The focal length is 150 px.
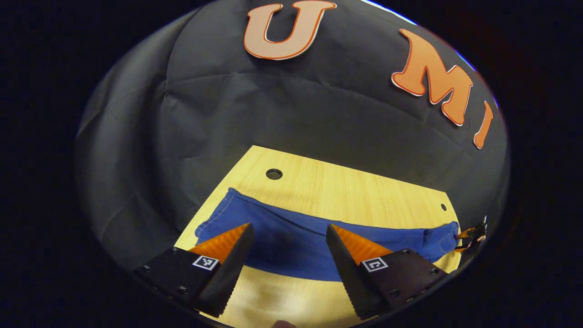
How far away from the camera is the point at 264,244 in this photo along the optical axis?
0.789 feet

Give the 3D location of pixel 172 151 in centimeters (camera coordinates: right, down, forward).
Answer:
(-46.5, -6.7, 43.2)

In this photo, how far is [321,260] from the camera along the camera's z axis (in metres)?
0.215

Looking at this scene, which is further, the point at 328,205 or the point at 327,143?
the point at 327,143

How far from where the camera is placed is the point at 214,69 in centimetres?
31.6

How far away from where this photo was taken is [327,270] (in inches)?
7.69

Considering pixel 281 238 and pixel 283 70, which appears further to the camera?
pixel 283 70

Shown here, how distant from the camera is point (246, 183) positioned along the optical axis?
36.9 cm

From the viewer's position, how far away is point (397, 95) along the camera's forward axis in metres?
0.261

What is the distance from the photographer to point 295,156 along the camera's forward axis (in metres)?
0.514

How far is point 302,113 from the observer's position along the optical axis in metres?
0.403

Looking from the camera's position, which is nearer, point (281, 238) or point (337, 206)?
point (281, 238)

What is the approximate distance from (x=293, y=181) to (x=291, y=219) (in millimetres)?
142

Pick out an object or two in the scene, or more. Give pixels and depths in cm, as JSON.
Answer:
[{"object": "table", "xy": [346, 187], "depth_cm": 42.0}, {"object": "jeans", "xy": [296, 237], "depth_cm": 26.3}]

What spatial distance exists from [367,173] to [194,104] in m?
0.699

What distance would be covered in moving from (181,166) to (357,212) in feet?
2.173

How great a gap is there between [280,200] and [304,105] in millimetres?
301

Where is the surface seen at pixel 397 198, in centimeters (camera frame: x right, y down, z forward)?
(36.9, 12.7, 39.7)
